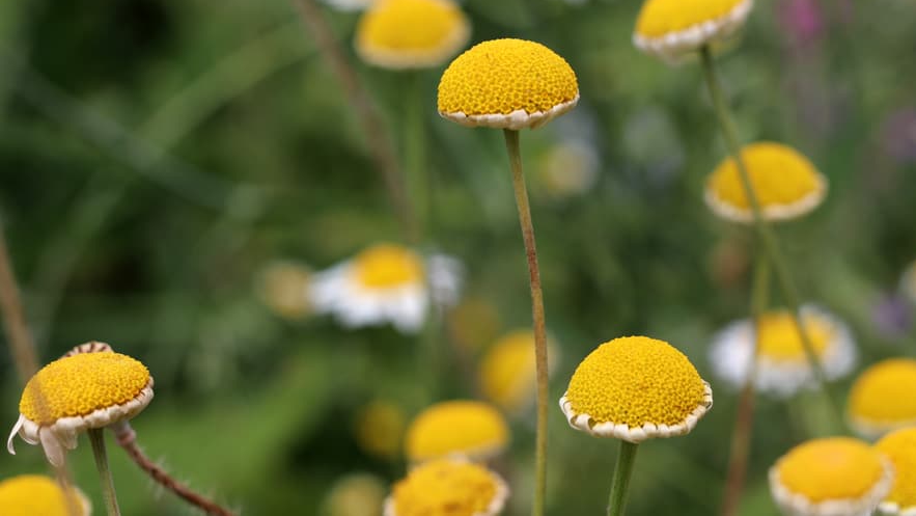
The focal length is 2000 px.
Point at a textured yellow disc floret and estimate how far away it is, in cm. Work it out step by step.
Position in the image: (637, 384)
Endpoints: (570, 382), (709, 387)
Size in pixels = sqrt((709 - 570)**2 + (387 - 382)**2) = 139 px
Real size ~ 1.4 cm
Depth = focal length * real size / size in pixels = 2000 * 1.4 / 139 = 20.1 cm
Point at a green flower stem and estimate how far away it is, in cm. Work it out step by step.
Position in the image: (764, 226)
Endpoints: (701, 52), (835, 423)
Size in pixels = sqrt((835 - 701)**2 + (423 - 52)**2) = 394 px
Real size ~ 4.6 cm
Depth = focal length * real size / size in pixels = 2000 * 4.6 / 394 = 23.4 cm
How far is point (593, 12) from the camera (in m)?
0.407
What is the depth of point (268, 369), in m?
0.422
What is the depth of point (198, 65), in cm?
43.7
